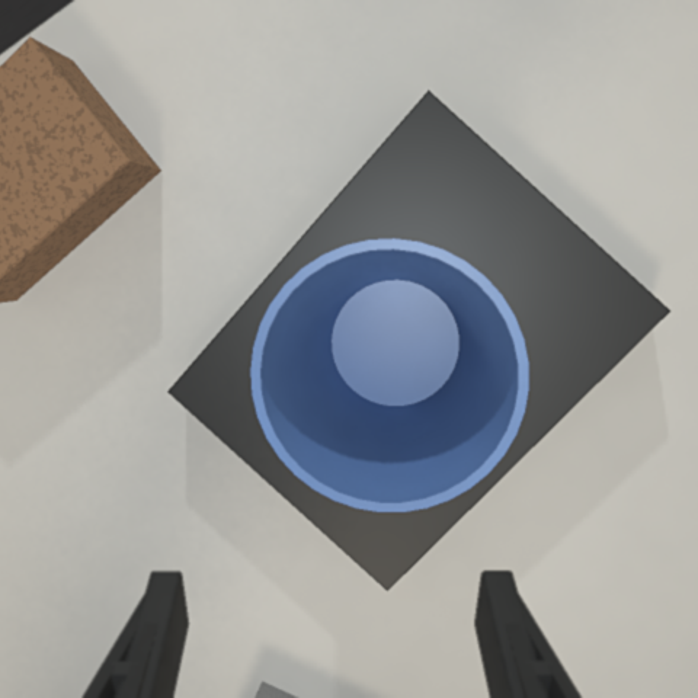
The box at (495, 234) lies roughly 19.5 cm from the fingertips.
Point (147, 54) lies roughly 27.8 cm from the fingertips.
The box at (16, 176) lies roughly 24.5 cm from the fingertips.
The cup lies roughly 17.1 cm from the fingertips.
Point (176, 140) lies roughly 25.4 cm from the fingertips.
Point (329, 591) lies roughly 22.8 cm from the fingertips.
